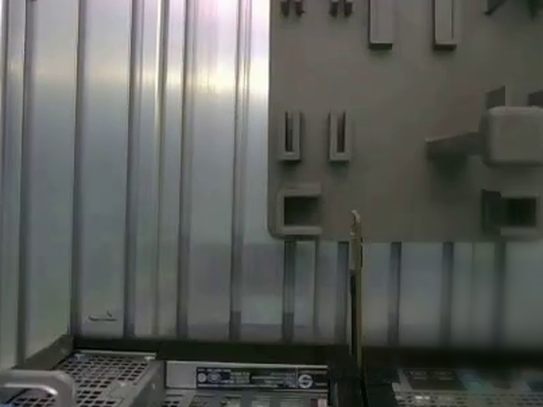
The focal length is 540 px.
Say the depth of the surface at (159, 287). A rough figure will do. 41 cm
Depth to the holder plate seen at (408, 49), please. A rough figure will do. 38 cm
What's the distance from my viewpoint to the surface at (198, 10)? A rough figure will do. 40 cm
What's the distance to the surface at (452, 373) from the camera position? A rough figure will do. 37 cm
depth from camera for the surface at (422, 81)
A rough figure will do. 38 cm
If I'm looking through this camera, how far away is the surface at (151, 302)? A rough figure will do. 41 cm
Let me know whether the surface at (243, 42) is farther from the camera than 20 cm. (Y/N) Y
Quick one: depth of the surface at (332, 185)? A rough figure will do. 39 cm
